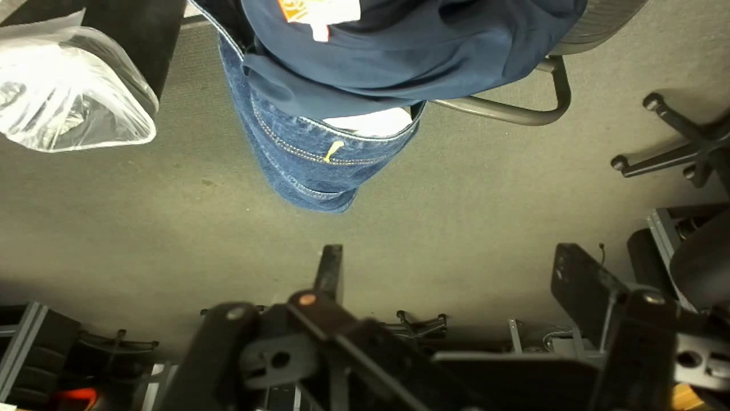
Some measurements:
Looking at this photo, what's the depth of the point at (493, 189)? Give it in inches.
80.9in.
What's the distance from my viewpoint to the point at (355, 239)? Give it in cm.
249.4cm.
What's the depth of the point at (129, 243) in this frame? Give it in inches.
103.5in.
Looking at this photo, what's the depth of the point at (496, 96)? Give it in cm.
156.7cm.
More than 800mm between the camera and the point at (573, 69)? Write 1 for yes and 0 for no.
1
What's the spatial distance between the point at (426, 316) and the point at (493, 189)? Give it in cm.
178.4cm.
